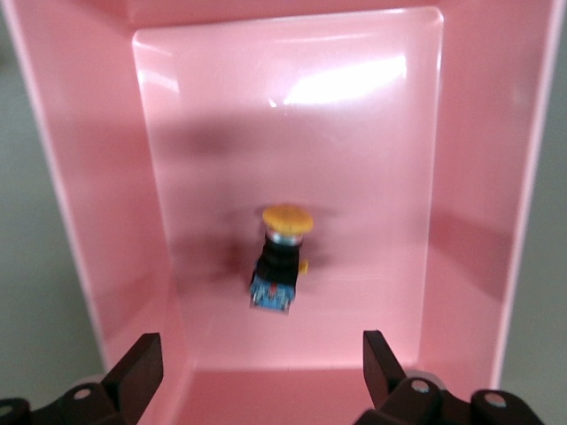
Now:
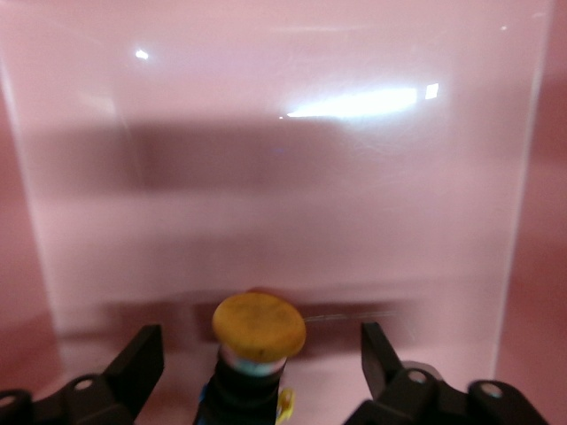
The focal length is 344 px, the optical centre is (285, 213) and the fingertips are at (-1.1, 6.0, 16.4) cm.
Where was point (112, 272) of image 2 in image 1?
[200, 199]
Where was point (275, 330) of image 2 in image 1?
[297, 220]
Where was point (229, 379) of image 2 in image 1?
[273, 247]
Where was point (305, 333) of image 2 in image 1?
[313, 224]
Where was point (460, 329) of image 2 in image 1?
[403, 235]
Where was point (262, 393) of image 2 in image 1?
[291, 256]
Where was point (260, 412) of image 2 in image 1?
[289, 268]
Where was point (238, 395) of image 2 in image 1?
[278, 255]
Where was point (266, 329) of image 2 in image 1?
[291, 222]
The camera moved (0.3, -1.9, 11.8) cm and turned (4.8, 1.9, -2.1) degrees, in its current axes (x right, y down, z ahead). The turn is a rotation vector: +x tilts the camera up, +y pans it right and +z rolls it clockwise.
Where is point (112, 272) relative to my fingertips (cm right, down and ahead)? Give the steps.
Match in image 1: (200, 199)
Lens distortion: small
Corrected for the turn = (200, 199) rotated by (-4.8, -1.9, 2.1) degrees = (188, 224)
Shift in x = 188 - 112 = 76 px
Pixels from centre = 188 - 285 = -97 px
Depth = (focal length * move right - pixels from centre * move ahead) / shift = (344 * 0.3 - (-97) * 11.8) / 76 = (103.2 - (-1144.6)) / 76 = 1247.8 / 76 = 16.4 cm
Right of the camera = (x - centre x) * depth / focal length = (112 - 285) * 16.4 / 344 = -8.2 cm
Down from the camera = (y - centre y) * depth / focal length = (272 - 213) * 16.4 / 344 = 2.8 cm
Offset = (right, down, depth) - fingertips = (-8.2, 2.8, 16.4) - (-1.1, 6.0, 16.4) = (-7.1, -3.2, 0.0) cm
Would the fingertips close on that exact spot? no
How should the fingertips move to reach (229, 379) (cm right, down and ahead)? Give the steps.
Match in image 1: (273, 247)
Lens distortion: small
Corrected for the turn = (273, 247) rotated by (-4.8, -1.9, 2.1) degrees = (260, 276)
Shift in y = 276 - 379 = -103 px
Pixels from centre = 276 - 213 = 63 px
Depth = (focal length * move down - pixels from centre * move ahead) / shift = (344 * (-1.9) - 63 * 11.8) / (-103) = (-653.6 - 743.4) / (-103) = -1397 / (-103) = 13.6 cm
Right of the camera = (x - centre x) * depth / focal length = (229 - 285) * 13.6 / 344 = -2.2 cm
Down from the camera = (y - centre y) * depth / focal length = (379 - 213) * 13.6 / 344 = 6.6 cm
Offset = (right, down, depth) - fingertips = (-2.2, 6.6, 13.6) - (-1.1, 6.0, 16.4) = (-1.1, 0.6, -2.8) cm
Would the fingertips close on that exact spot? maybe
